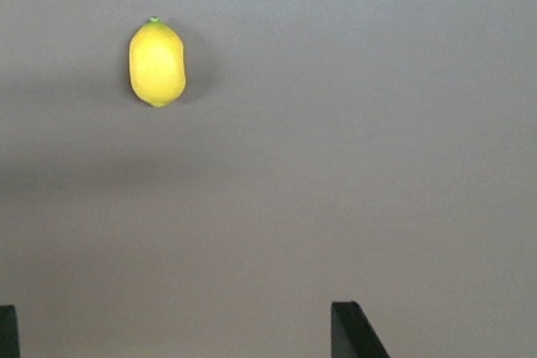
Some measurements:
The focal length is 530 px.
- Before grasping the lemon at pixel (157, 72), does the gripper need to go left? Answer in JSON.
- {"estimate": true}
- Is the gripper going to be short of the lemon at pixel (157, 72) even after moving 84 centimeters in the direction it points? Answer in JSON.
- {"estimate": false}
